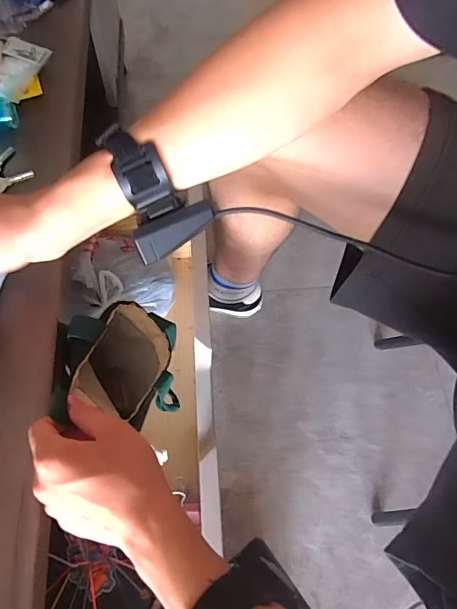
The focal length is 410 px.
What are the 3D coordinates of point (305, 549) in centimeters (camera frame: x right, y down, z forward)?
(12.7, 42.3, 70.9)

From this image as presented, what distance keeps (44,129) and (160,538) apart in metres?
0.490

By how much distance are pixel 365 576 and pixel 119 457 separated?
0.623 meters

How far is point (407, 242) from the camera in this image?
0.402 m

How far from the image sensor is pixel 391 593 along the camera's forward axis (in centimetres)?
70.8

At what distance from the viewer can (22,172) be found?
45.8 centimetres

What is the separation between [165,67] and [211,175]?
996 millimetres

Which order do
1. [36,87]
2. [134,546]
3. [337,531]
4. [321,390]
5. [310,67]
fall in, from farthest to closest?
[321,390] > [337,531] > [36,87] > [310,67] > [134,546]

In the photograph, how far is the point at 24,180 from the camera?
1.506ft

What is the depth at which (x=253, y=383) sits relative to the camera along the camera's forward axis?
0.813 meters

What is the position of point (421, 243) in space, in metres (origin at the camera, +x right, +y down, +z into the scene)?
(0.170, -0.053, 0.399)

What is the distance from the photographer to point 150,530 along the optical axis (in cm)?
25.6

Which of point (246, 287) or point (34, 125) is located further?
point (246, 287)

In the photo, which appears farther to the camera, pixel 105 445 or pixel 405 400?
pixel 405 400

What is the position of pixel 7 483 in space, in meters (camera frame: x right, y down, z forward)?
(-0.194, 0.157, 0.332)

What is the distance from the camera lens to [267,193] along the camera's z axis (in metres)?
0.471

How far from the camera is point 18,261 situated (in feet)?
0.984

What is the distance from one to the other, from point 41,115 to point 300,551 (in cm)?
78.1

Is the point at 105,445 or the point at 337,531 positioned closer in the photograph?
the point at 105,445

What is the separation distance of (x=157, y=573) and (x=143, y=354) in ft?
0.789

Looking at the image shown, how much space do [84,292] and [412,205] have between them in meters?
0.394

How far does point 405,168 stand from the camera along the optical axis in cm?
36.9

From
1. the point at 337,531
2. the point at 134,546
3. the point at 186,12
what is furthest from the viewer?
the point at 186,12
